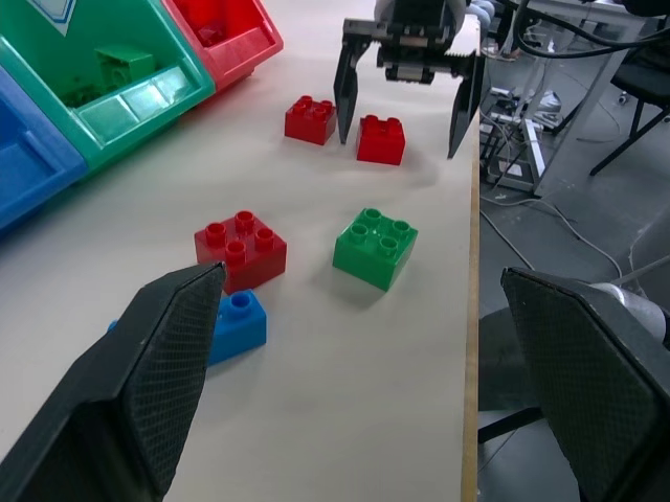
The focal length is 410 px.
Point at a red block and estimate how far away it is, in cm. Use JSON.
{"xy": [252, 251], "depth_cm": 19.6}
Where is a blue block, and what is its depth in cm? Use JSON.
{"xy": [241, 329], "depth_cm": 16.2}
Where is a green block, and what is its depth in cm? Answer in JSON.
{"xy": [373, 248], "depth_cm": 20.6}
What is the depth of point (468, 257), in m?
0.23
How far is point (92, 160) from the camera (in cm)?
21.2
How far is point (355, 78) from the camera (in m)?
0.30
